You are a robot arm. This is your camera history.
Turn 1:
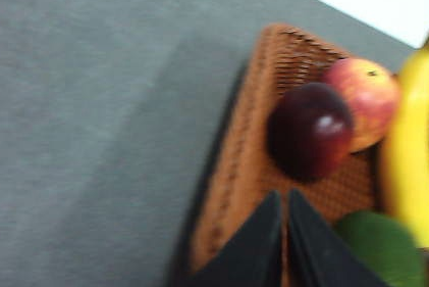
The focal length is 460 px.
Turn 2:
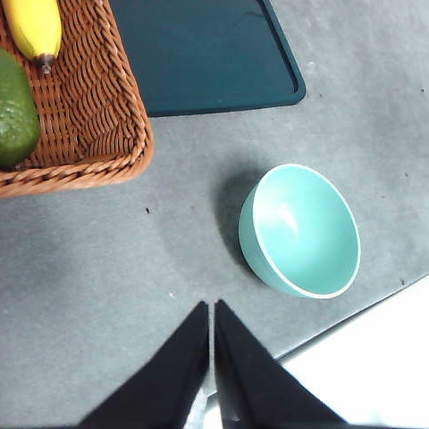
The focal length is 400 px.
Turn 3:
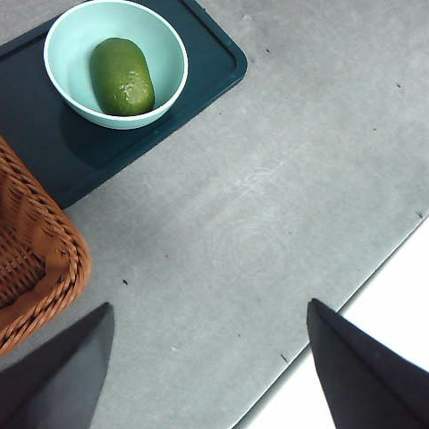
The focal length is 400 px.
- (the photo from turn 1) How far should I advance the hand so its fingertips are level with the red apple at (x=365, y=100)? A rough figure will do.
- 22 cm
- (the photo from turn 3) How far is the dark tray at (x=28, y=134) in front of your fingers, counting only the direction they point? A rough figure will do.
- 27 cm
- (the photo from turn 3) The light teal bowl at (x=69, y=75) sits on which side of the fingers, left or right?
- left
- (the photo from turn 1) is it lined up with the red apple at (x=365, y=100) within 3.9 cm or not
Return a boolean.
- false
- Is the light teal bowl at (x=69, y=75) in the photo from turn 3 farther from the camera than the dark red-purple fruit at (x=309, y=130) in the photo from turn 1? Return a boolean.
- true
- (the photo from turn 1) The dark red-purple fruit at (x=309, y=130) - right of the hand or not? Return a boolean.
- true
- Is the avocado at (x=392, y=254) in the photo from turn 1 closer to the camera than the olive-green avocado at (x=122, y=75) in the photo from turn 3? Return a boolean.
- true
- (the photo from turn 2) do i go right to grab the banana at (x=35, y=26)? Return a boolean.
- false
